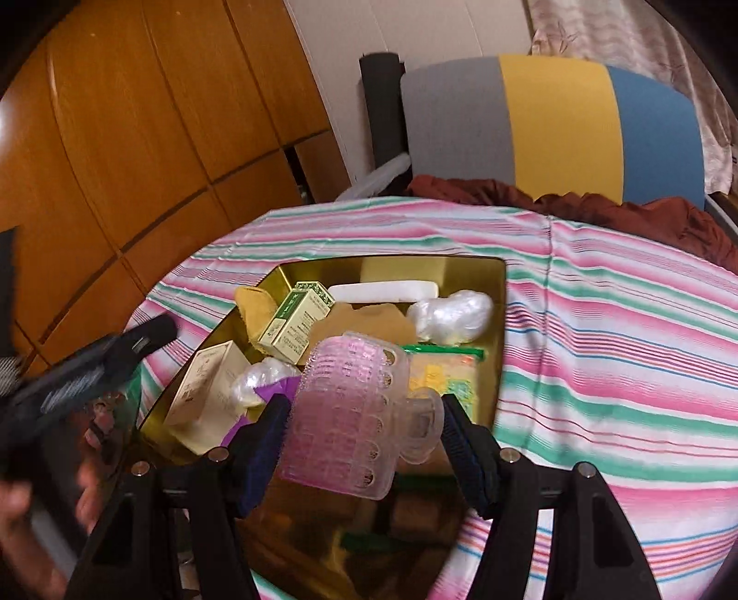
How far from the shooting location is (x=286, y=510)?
163 mm

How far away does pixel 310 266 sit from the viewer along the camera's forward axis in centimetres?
33.2

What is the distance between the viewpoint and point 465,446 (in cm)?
8.0

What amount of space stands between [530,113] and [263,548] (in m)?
1.062

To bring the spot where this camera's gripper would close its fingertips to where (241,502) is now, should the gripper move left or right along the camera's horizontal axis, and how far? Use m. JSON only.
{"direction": "left", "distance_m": 0.034}

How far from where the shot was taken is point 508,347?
8.37 inches

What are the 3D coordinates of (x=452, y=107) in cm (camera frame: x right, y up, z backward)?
(29.8, 70.7, -70.3)

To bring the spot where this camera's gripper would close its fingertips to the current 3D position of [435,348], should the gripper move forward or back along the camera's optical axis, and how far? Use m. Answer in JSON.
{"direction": "forward", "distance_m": 0.074}

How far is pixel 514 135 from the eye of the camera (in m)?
0.641

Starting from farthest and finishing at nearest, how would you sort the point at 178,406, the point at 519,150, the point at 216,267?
the point at 519,150 > the point at 216,267 > the point at 178,406

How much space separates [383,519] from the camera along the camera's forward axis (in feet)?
0.435

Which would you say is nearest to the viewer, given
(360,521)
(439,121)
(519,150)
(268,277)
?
(360,521)

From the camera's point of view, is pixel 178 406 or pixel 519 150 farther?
pixel 519 150

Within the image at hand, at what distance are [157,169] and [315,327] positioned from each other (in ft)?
2.698

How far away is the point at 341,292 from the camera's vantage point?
28.1 centimetres

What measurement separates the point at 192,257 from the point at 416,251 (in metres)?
0.692

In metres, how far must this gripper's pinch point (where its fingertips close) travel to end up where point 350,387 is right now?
0.022

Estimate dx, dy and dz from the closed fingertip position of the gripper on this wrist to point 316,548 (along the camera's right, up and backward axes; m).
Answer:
(-0.031, -0.111, -0.010)

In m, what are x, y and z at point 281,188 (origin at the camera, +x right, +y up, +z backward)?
(-0.336, 0.552, -1.048)

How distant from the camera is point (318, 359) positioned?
0.122 m

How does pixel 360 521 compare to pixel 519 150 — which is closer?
pixel 360 521

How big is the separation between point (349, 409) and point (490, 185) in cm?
54.9

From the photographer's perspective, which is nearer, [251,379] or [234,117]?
[251,379]

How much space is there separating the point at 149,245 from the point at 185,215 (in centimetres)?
15.8

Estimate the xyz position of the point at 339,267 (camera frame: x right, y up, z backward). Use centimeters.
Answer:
(-2.6, 6.1, -31.6)

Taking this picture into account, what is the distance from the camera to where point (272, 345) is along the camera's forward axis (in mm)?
253

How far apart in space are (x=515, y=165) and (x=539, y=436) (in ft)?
2.851
